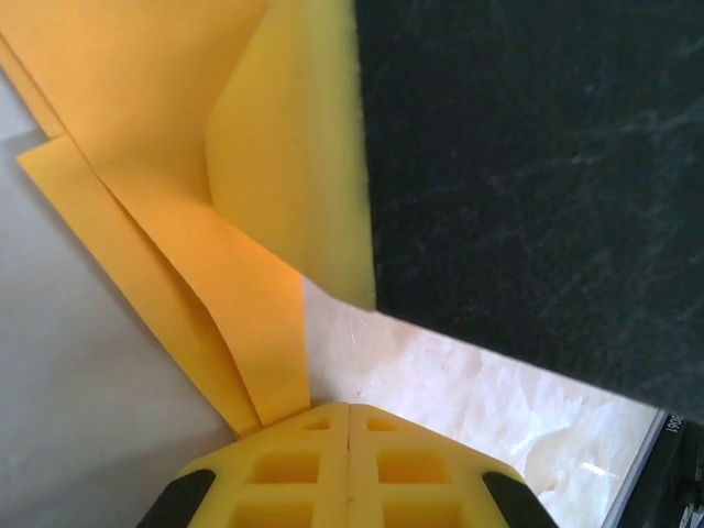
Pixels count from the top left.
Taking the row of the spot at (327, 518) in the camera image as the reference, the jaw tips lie above it.
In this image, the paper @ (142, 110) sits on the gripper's left.
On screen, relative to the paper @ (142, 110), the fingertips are lower.
